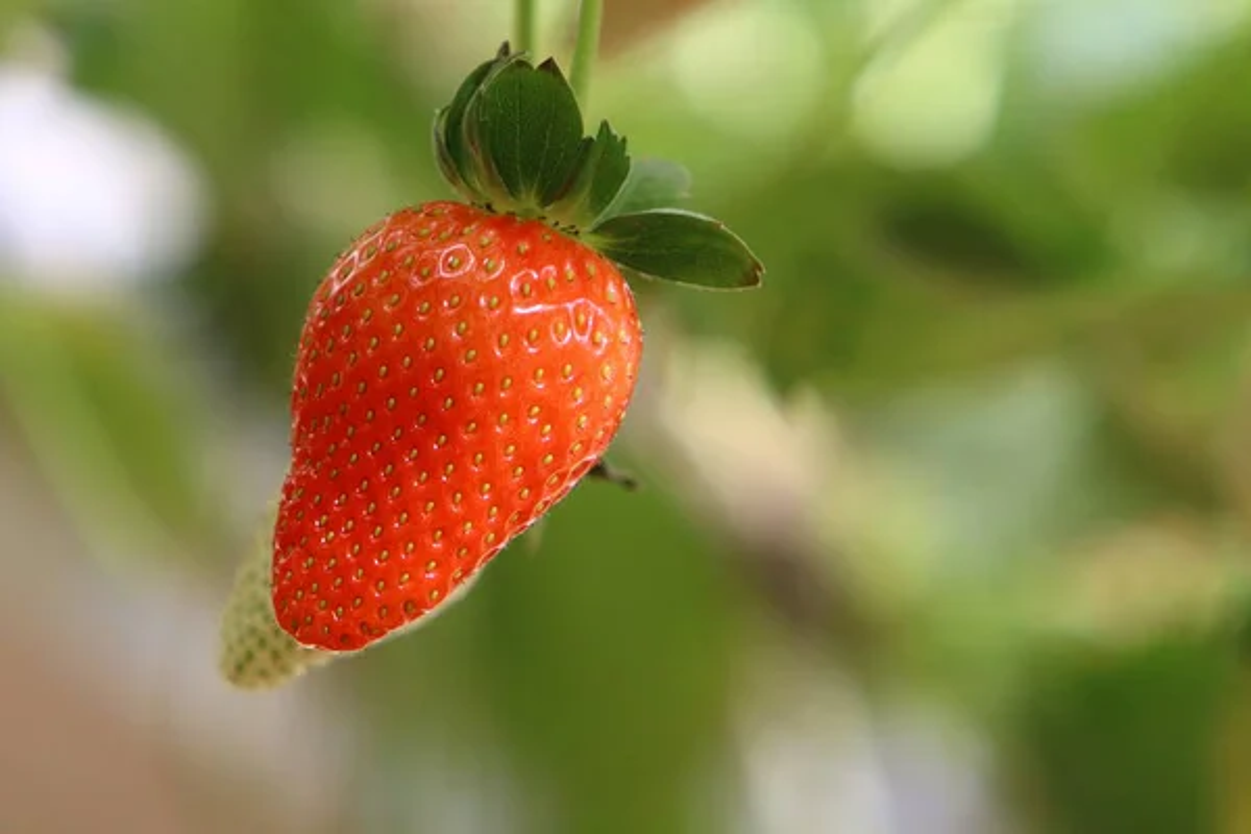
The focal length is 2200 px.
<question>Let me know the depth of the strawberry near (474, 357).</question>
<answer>Approx. 18.5 cm</answer>
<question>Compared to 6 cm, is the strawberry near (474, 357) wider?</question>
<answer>No</answer>
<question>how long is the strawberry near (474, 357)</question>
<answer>Approx. 5.4 cm</answer>
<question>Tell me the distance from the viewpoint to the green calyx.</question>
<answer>Approx. 18.6 cm</answer>
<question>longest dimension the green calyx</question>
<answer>Approx. 3.0 cm</answer>
